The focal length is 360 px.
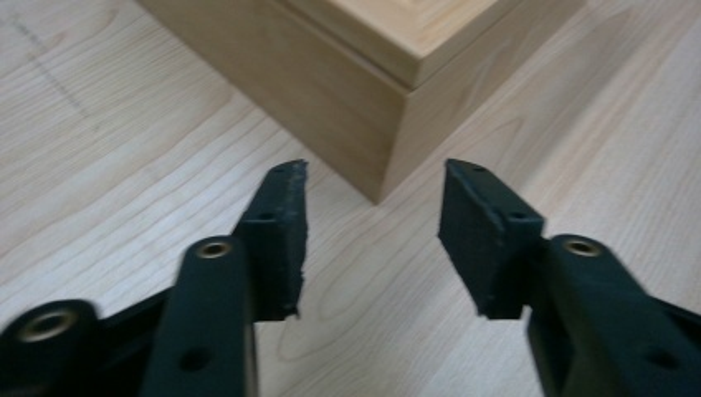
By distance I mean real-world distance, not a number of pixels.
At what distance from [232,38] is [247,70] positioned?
1.5 cm

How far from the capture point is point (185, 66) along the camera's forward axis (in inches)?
8.02

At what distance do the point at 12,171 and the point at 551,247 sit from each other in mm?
222

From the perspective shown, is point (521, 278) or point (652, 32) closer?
point (521, 278)

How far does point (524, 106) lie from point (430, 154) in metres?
0.070

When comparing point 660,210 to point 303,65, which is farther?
point 660,210

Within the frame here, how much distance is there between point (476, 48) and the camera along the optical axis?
126 mm

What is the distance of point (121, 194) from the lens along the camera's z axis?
6.49 inches

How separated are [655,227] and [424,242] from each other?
0.117 metres

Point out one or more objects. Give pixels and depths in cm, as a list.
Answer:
- wooden tea box [364,106]: 12.4 cm

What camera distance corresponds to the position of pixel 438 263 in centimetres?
15.9

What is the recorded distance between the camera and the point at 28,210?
15.8 cm

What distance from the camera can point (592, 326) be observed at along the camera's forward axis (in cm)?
5.4

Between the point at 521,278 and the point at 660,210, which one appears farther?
the point at 660,210

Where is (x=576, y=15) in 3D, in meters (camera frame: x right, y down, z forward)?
(0.157, -0.128, 0.248)

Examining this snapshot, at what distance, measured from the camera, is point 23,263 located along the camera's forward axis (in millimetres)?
148

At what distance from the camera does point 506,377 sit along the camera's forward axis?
13.9cm

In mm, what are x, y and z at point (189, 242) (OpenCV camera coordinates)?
(-71, 19, 157)
